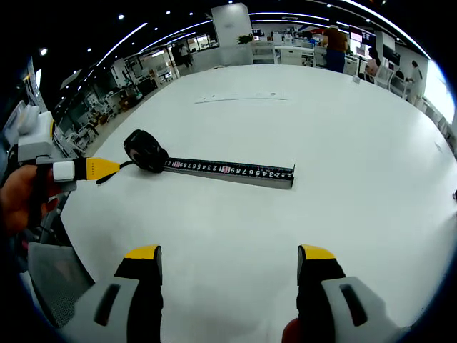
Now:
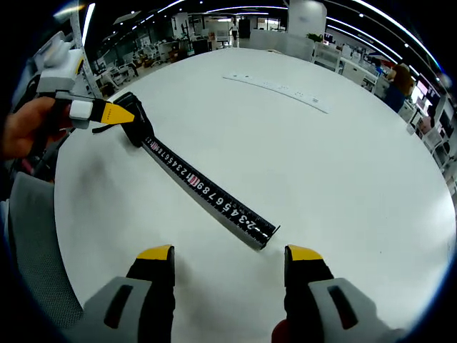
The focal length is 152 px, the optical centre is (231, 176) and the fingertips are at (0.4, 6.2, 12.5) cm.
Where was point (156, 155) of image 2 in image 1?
[184, 169]
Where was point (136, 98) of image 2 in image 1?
[147, 132]
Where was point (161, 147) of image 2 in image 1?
[184, 162]
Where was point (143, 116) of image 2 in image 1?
[158, 146]
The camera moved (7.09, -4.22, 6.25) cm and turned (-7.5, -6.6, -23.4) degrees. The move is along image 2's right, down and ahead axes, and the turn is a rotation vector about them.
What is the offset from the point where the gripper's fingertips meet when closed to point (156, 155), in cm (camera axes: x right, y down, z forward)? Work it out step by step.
Match in image 1: (184, 169)
Lens distortion: too large to triangulate
Depth ≈ 20.0 cm
Right of the camera ≈ -10.8 cm
Down from the camera ≈ -3.1 cm
From the fingertips = (right, down, depth) − fingertips = (-10.8, -3.1, 20.0) − (0.4, 6.2, 12.5) = (-11.2, -9.3, 7.5) cm
Between the fingers? no
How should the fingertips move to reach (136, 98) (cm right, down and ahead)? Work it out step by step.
Match in image 1: (147, 132)
Lens distortion: too large to triangulate
Depth ≈ 18.3 cm
Right of the camera ≈ -15.1 cm
Down from the camera ≈ -12.5 cm
From the fingertips = (right, down, depth) − fingertips = (-15.1, -12.5, 18.3) − (0.4, 6.2, 12.5) = (-15.5, -18.7, 5.8) cm
Between the fingers? no
